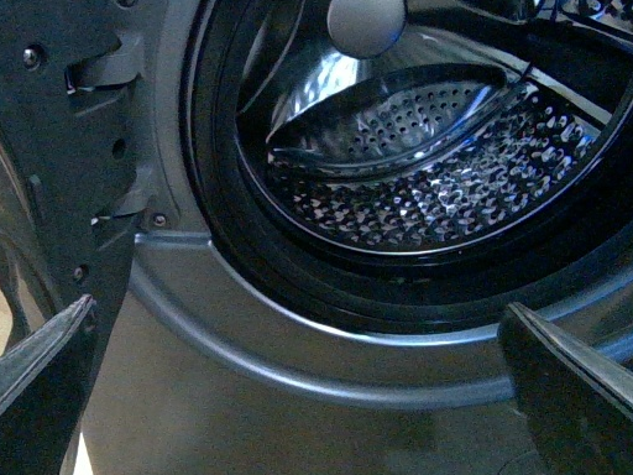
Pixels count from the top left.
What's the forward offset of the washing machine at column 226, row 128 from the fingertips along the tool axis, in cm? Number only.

23.9

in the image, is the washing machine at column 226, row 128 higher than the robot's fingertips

yes

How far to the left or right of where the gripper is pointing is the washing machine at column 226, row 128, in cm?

left by 2.5

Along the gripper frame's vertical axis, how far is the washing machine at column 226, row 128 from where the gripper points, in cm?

down by 4.2

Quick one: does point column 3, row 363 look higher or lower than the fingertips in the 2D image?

lower

